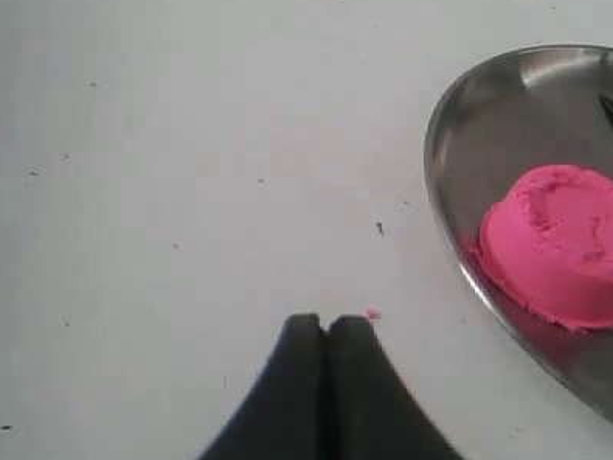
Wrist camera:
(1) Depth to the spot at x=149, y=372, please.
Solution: The depth is 0.262 m.
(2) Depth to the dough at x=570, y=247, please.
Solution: The depth is 0.301 m.
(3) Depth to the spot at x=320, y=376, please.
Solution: The depth is 0.096 m.
